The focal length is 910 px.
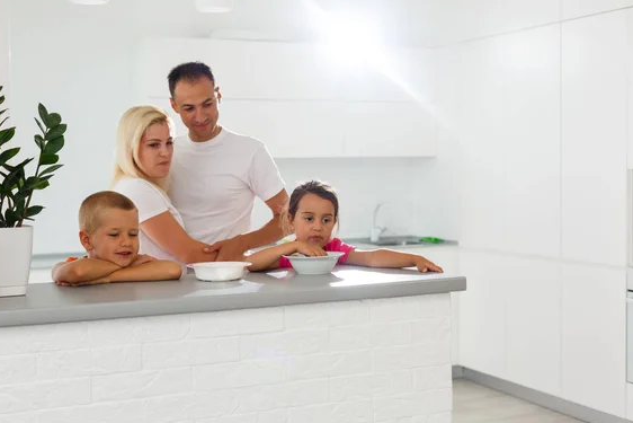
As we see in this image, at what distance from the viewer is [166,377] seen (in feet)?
7.58

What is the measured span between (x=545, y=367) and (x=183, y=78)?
2730 millimetres

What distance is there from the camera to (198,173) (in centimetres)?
342

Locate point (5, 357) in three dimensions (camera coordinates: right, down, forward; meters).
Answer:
(-0.74, 0.35, 2.15)

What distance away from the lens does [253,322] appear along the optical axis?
2.41 m

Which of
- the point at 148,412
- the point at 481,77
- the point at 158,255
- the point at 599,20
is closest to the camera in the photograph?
the point at 148,412

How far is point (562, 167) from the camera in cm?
479

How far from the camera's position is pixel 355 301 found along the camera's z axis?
254 centimetres

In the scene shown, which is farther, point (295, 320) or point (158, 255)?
point (158, 255)

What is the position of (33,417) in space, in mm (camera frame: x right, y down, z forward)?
(-683, 497, 2175)

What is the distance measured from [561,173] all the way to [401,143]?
4.02 feet

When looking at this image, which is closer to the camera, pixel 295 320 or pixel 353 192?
pixel 295 320

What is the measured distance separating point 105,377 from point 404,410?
88cm

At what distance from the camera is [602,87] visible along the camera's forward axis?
14.8 feet

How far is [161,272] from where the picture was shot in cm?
259

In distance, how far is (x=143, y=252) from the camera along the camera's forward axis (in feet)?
10.6

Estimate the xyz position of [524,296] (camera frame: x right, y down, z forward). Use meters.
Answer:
(1.16, 0.47, 5.06)

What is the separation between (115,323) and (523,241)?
3271 mm

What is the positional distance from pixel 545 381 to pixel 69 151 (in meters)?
2.97

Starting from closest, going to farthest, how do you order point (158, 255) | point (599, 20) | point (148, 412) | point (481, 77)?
point (148, 412), point (158, 255), point (599, 20), point (481, 77)

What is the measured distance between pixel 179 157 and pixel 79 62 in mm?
2078

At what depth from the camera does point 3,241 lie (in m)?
2.30

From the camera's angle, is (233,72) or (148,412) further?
(233,72)
